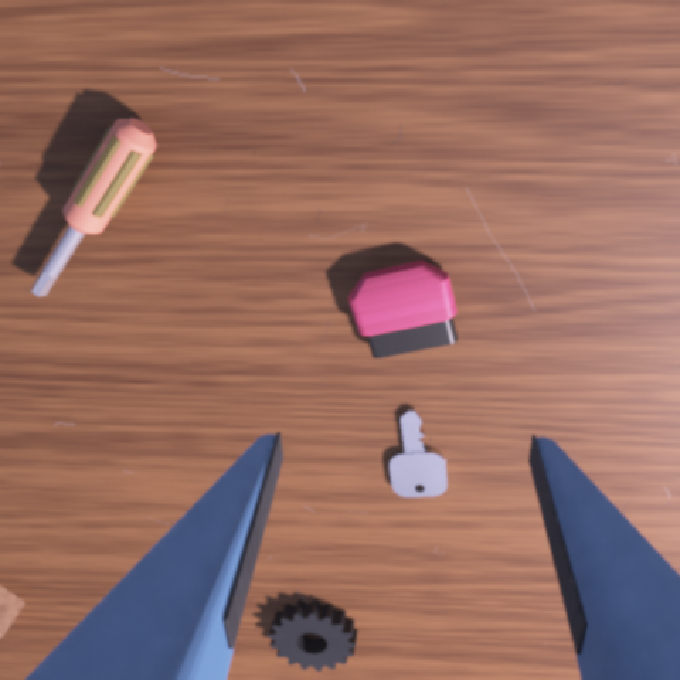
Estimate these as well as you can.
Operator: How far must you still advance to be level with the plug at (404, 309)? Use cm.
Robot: 10.2 centimetres.
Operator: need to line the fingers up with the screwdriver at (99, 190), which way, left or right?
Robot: Left.
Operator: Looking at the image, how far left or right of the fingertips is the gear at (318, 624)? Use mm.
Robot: 39 millimetres to the left.
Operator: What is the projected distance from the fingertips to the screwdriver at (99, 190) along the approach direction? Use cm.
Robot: 10.3 centimetres.
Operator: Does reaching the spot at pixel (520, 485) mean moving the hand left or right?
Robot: Right.
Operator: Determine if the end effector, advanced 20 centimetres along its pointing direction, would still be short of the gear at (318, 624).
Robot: No.
